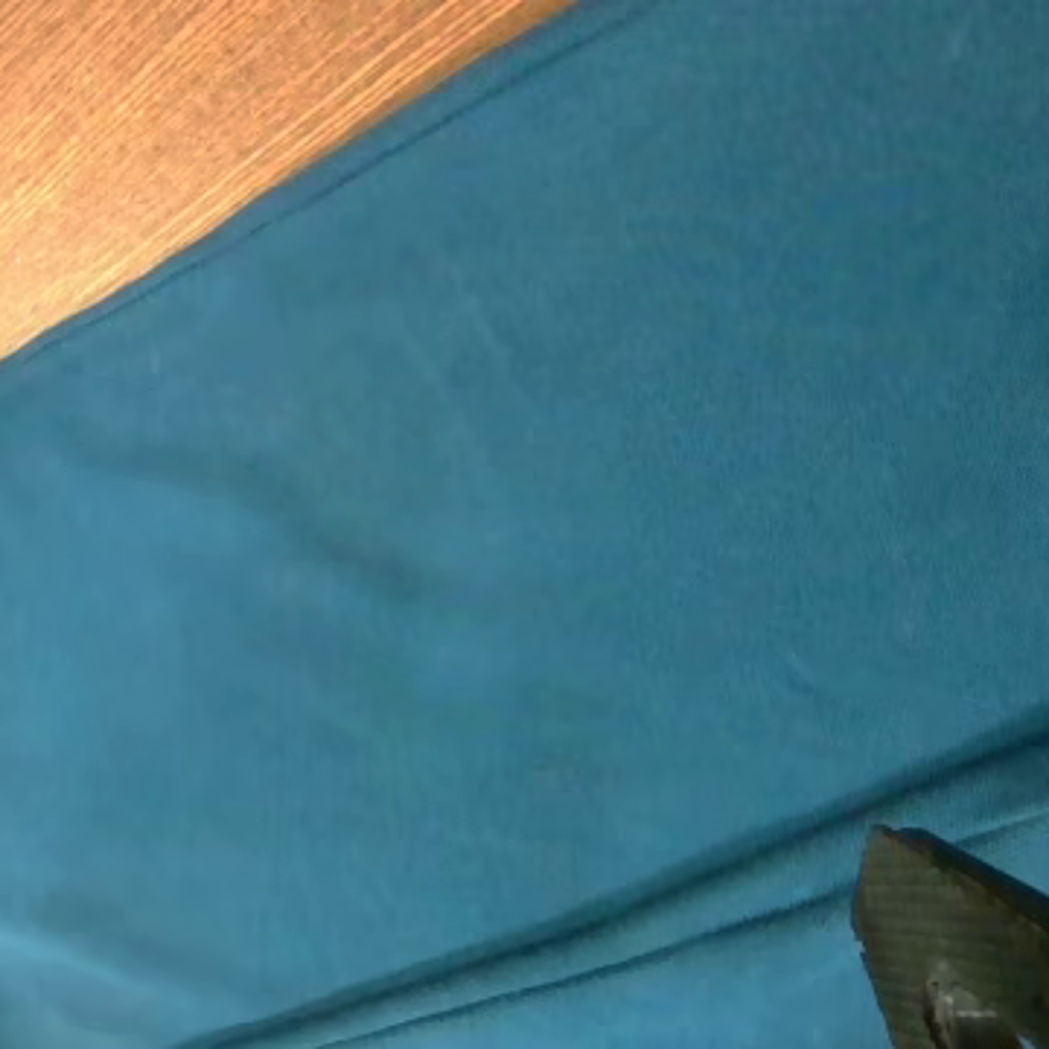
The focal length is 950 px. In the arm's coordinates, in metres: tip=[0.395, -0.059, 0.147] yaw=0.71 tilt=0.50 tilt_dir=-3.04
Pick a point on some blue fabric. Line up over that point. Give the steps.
Blue fabric: pixel (703, 482)
Spot straight below the gripper: (690, 578)
Gap right in the picture ~ 0.002 m
Gap up in the picture ~ 0.024 m
Picture right, in the arm's axes = (cos(yaw), sin(yaw)) = (cos(0.71), sin(0.71)) = (0.758, 0.652)
Picture up, in the arm's axes = (-sin(yaw), cos(yaw)) = (-0.652, 0.758)
Move = gap right * picture right + gap up * picture up = 0.002 * (0.758, 0.652) + 0.024 * (-0.652, 0.758) = (-0.014, 0.019) m
New position = tip + move = (0.395, -0.059) + (-0.014, 0.019) = (0.381, -0.040) m
Length of the move = sqrt((-0.014)**2 + 0.019**2) = 0.024 m
Lined up before the move (within 0.02 m)? 0.024 >= 0.02, so no
